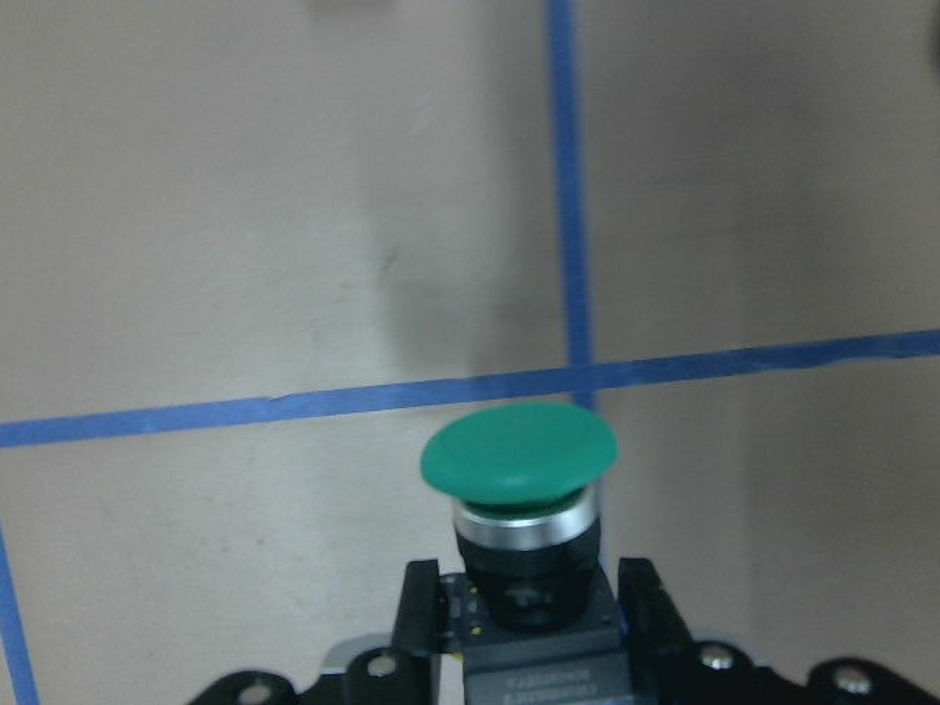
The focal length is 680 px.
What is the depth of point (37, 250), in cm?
27.3
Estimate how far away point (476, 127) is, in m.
0.27
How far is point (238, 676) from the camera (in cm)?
11.0
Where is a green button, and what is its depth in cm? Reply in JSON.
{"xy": [520, 454], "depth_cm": 13.4}
